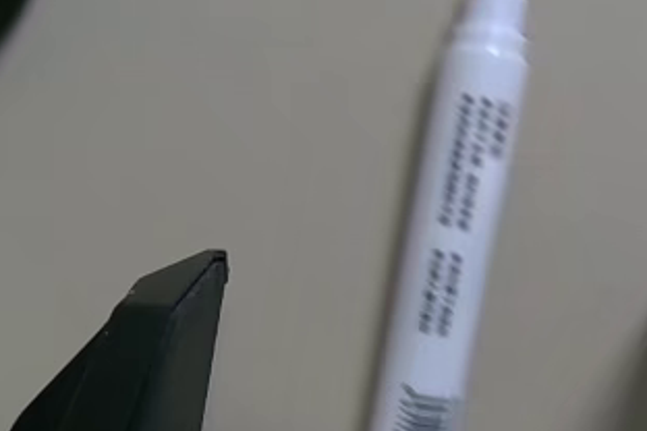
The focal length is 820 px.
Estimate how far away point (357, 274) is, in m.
0.141
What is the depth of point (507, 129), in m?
0.133
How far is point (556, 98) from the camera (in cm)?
13.4
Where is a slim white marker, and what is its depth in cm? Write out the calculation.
Location: (438, 289)
Endpoints: (396, 266), (484, 283)
Size in pixels = sqrt((484 - 396)**2 + (283 - 266)**2) = 90 px
Physical size ~ 1.5 cm
Depth = focal length * physical size / size in pixels = 820 * 1.5 / 90 = 13.7 cm
